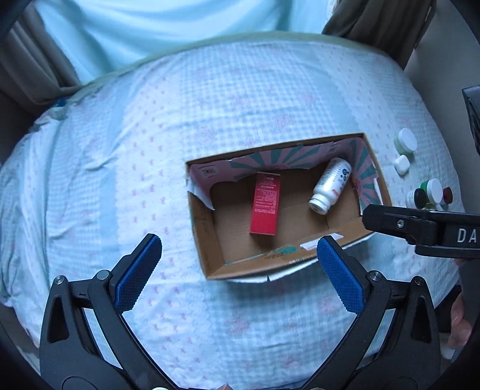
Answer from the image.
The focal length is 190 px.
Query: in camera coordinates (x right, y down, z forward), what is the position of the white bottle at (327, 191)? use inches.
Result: (6.0, 0.5, 11.7)
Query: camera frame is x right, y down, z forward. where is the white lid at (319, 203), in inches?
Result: (5.4, 1.4, 11.8)
